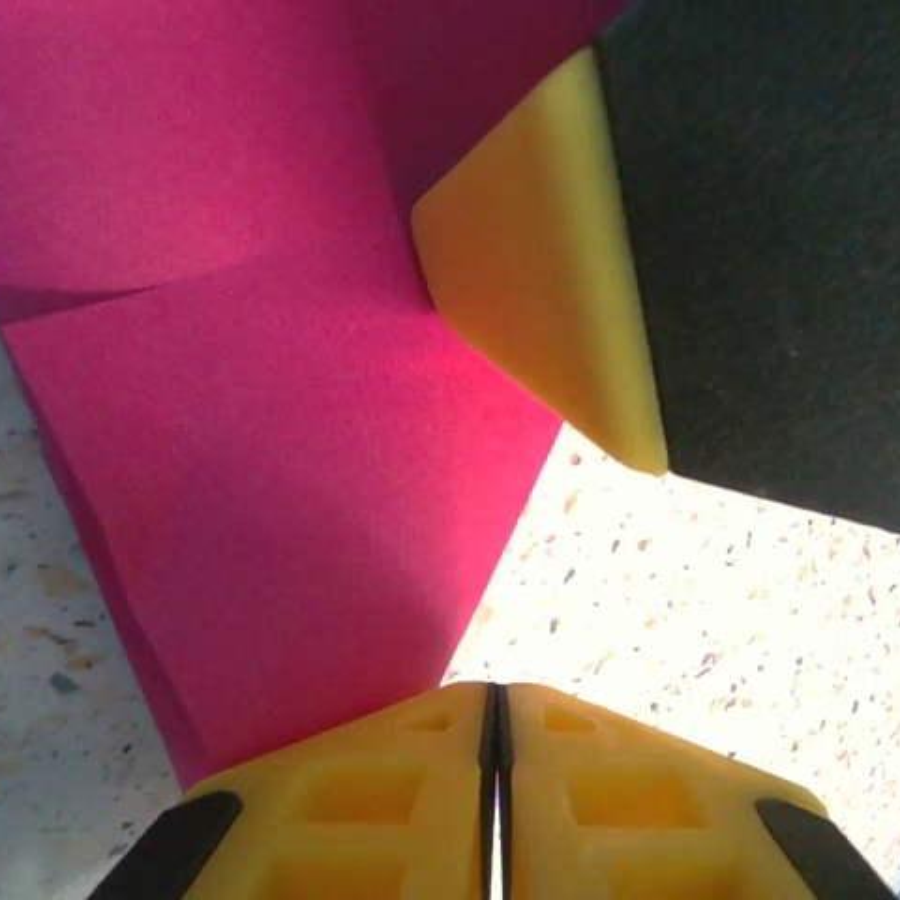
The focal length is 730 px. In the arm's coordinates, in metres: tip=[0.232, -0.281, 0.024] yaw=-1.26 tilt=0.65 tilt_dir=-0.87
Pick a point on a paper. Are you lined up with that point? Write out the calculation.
Paper: pixel (263, 413)
Where the gripper would land if lowered vertically: (441, 668)
Error right in the image ~ -0.022 m
Error up in the image ~ 0.039 m
Image right, in the arm's axes = (cos(yaw), sin(yaw)) = (cos(-1.26), sin(-1.26)) = (0.306, -0.952)
Image up, in the arm's axes = (-sin(yaw), cos(yaw)) = (0.952, 0.306)
Move = error right * image right + error up * image up = -0.022 * (0.306, -0.952) + 0.039 * (0.952, 0.306) = (0.030, 0.033) m
New position = tip + move = (0.232, -0.281) + (0.030, 0.033) = (0.262, -0.248) m
Distance to move = sqrt(0.030**2 + 0.033**2) = 0.045 m
Lined up (within 0.02 m)? 0.045 >= 0.02, so no
